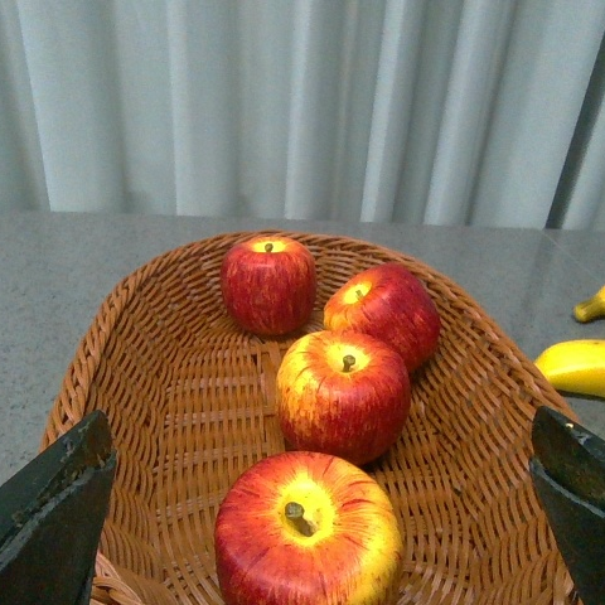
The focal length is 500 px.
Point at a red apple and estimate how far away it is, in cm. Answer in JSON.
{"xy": [269, 280], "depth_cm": 34.0}
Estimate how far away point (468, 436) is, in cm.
27.5
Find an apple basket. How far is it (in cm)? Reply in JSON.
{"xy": [182, 383], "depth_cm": 33.4}
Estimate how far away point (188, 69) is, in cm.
55.8
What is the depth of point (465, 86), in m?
0.576
